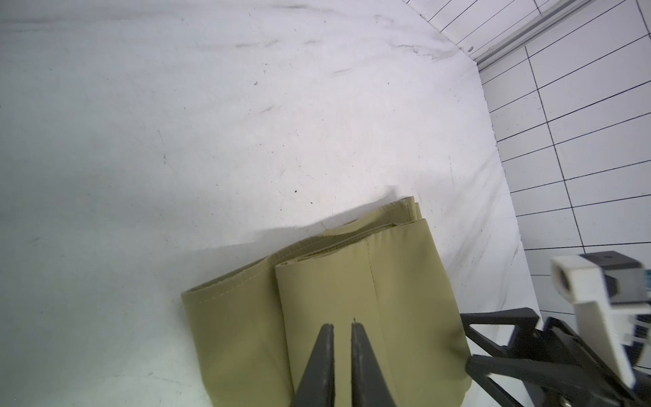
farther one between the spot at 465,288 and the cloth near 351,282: The spot at 465,288
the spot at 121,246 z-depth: 11.9 cm
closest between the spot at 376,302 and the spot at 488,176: The spot at 376,302
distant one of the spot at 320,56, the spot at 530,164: The spot at 530,164
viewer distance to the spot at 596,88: 47.3 cm
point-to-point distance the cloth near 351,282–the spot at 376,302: 3.2 cm
